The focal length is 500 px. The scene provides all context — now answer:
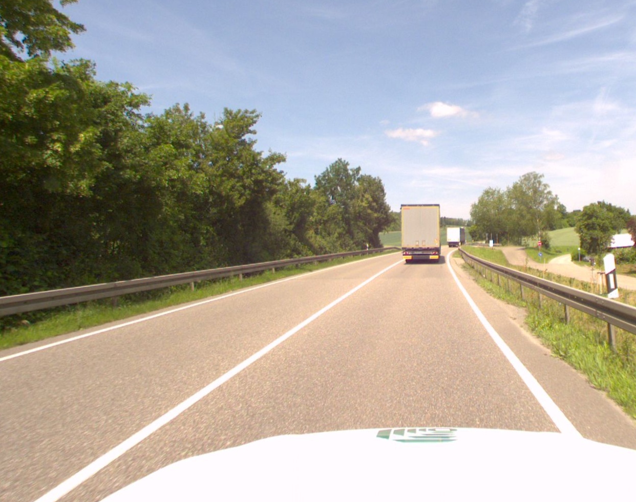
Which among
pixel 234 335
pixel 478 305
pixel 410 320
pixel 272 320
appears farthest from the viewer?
pixel 478 305

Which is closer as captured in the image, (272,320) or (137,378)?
(137,378)

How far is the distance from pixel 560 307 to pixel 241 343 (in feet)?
18.7

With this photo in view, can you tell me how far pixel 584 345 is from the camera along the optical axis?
18.9 feet

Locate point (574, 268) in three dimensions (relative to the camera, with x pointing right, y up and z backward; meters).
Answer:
(33.28, -2.36, -59.36)

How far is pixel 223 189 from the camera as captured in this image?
23795mm

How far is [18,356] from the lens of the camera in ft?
26.4

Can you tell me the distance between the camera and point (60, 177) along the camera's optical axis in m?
12.7

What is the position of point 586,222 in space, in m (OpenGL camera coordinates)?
(39.60, 4.09, -67.10)

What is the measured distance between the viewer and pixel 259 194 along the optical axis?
2519cm

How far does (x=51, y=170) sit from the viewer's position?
46.3 ft

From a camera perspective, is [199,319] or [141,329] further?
[199,319]

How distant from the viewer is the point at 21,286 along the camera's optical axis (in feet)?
42.7

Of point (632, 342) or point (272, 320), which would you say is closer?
point (632, 342)

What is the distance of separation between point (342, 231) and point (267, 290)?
3702cm

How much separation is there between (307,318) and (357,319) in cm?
101

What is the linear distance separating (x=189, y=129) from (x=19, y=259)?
8.02 m

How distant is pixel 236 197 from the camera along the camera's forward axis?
24.1m

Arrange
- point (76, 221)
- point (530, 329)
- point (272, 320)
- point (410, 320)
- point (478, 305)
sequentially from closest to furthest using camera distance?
1. point (530, 329)
2. point (410, 320)
3. point (272, 320)
4. point (478, 305)
5. point (76, 221)

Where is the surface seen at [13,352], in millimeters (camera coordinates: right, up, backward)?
(-4381, -1480, -8403)

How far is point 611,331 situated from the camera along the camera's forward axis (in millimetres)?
6262

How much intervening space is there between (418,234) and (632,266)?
38652 mm

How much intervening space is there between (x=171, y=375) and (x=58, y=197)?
35.8ft
